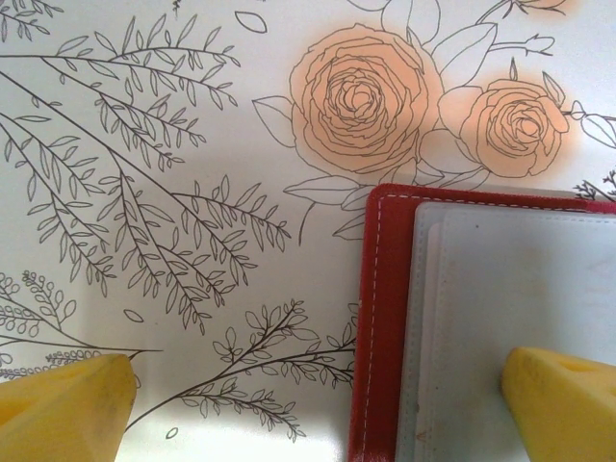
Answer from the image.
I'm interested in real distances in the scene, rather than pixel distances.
Length of the straight line joining point [543, 193] and point [383, 100]? A rough figure will do. Answer: 2 inches
please estimate depth for point [43, 119]
A rough figure will do. Answer: 4 inches
Would point [145, 371] be more than 2 inches from the camera in this shot? Return a boolean. Answer: true
Checking: how far is point [585, 260] from my camera right now? A rough figure will do. Answer: 4 inches
